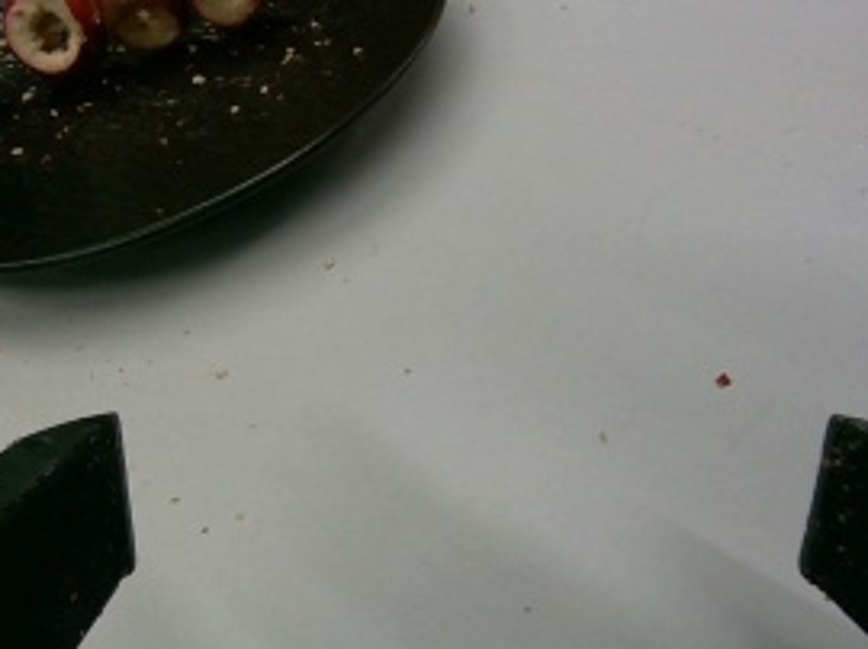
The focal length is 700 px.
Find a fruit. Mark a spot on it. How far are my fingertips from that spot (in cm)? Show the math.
Where the fingertips would meet: pixel (455, 438), depth ~ 11.2 cm
Fruit: pixel (69, 56), depth ~ 23.0 cm
Forward = object depth - fingertip depth = 23.0 - 11.2 = 11.8 cm
Right of the fingertips ~ -11.8 cm
Down from the fingertips ~ -11.8 cm
Straight-line distance = sqrt(forward**2 + right**2 + down**2) = sqrt(11.8**2 + (-11.8)**2 + (-11.8)**2) = 20.4 cm
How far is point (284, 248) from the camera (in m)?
0.185
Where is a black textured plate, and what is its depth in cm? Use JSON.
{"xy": [40, 175], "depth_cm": 21.2}
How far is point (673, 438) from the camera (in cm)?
13.2
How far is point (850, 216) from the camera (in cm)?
15.4
